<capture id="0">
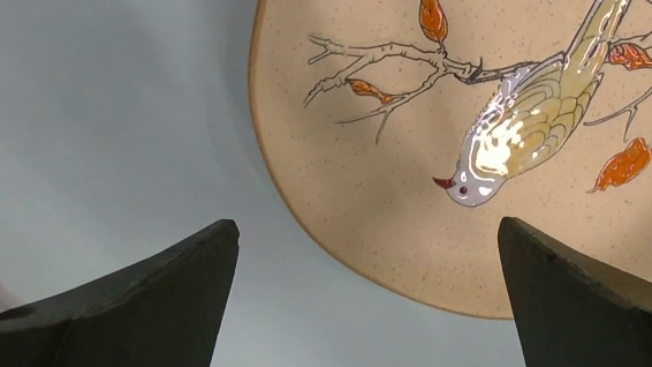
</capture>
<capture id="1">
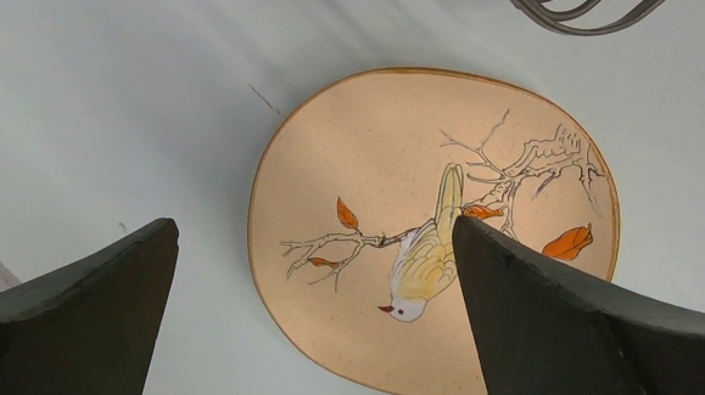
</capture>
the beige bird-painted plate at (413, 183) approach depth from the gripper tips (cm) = 8.1
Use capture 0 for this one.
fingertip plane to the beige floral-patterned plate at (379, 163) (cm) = 3.2
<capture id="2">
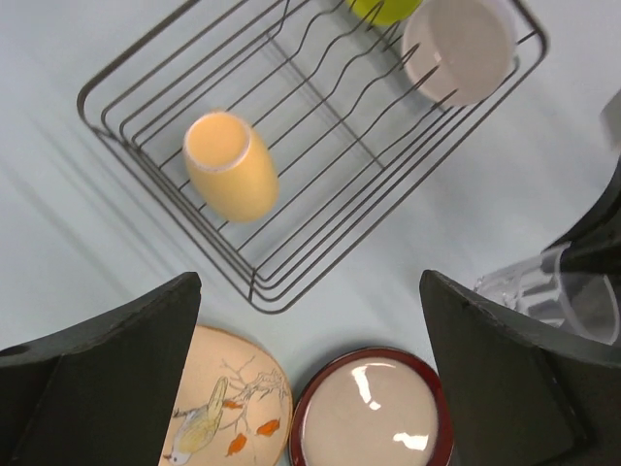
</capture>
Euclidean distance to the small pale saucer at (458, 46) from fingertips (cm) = 37.0
